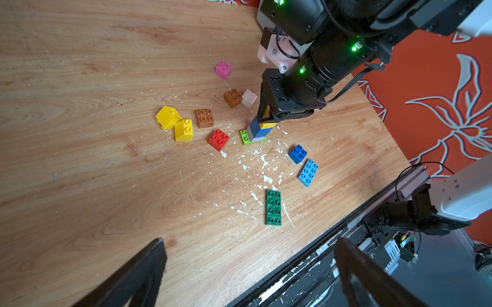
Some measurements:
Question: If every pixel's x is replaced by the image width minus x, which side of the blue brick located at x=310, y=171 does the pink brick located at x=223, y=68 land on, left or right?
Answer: Right.

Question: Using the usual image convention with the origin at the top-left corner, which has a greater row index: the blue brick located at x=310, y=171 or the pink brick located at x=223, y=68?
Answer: The blue brick.

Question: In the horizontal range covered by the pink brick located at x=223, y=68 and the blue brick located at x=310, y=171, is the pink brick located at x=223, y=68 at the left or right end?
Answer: Left.

